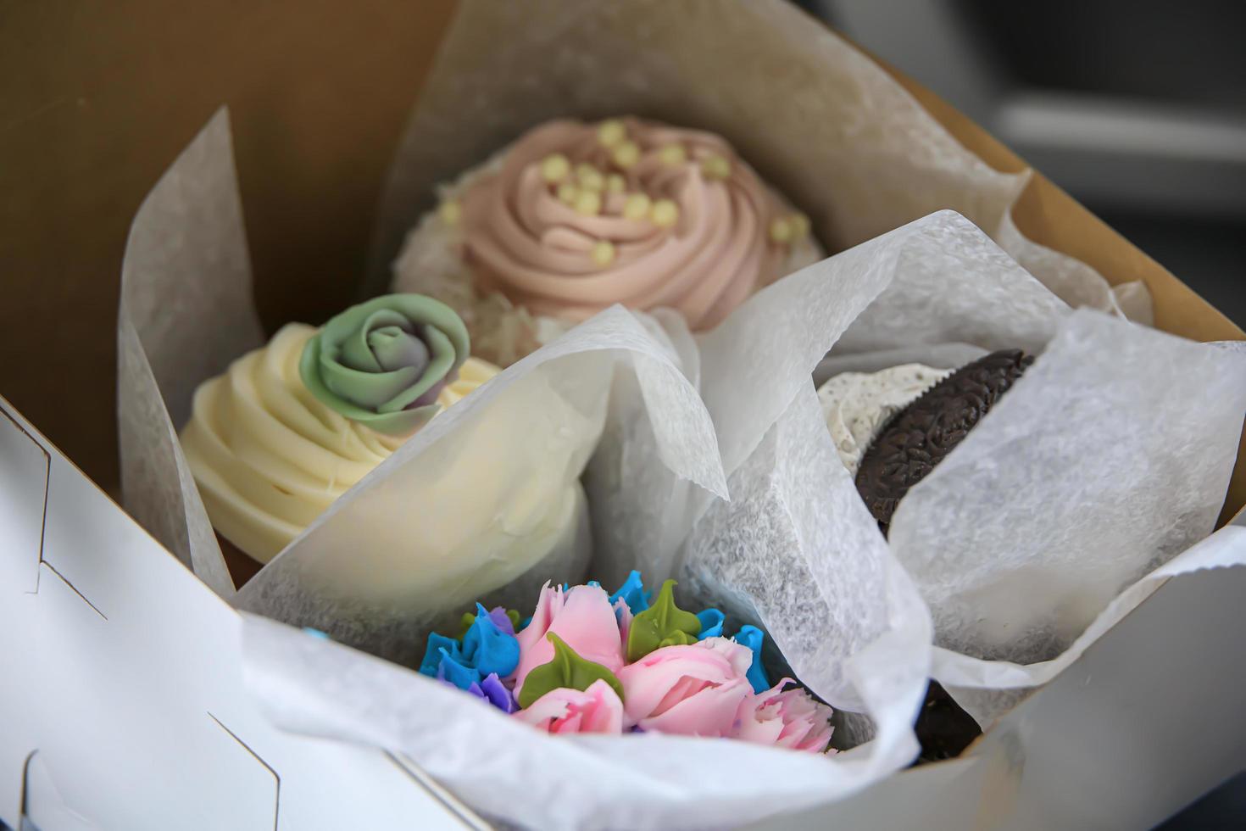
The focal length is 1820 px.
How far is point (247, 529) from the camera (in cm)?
31.9
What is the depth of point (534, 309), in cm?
37.8
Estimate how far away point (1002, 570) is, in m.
0.282
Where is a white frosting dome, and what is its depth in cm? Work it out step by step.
Position in the image: (283, 443)
Edges: (198, 486), (482, 361)
Apparent size = √((482 − 198)² + (486 − 361)²) = 310 px
True size ≈ 5.5 cm
Distance = focal length × true size / apparent size = 1820 × 5.5 / 310 = 32.3 cm
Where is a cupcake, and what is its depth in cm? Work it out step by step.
Position in the image: (599, 233)
Edges: (397, 259), (801, 214)
Apparent size = √((801 − 397)² + (259 − 214)²) = 406 px
True size ≈ 8.6 cm
Distance = focal length × true size / apparent size = 1820 × 8.6 / 406 = 38.6 cm
